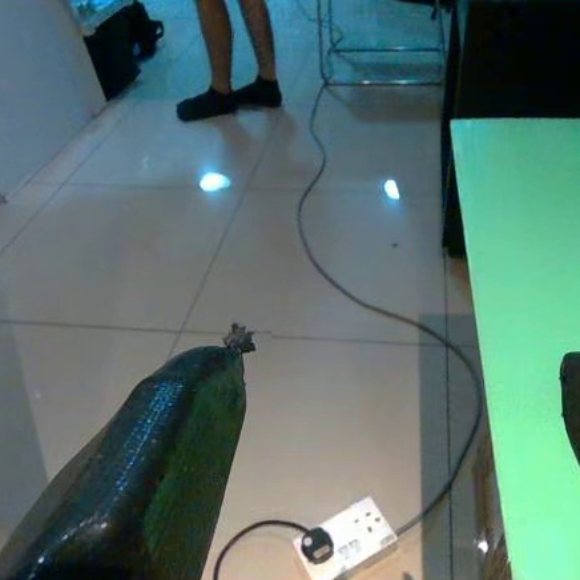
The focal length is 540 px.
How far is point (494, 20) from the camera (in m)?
0.838
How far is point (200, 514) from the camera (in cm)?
7.5
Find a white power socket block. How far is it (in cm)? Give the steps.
Position in the image: (361, 531)
Edges: (330, 519), (359, 567)
Size in the image = √((359 − 330)² + (567 − 519)²) = 56 px
Real size ≈ 7.7 cm
Distance = focal length × real size ÷ size in the image = 540 × 7.7 ÷ 56 = 74.2 cm
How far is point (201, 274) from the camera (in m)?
1.157
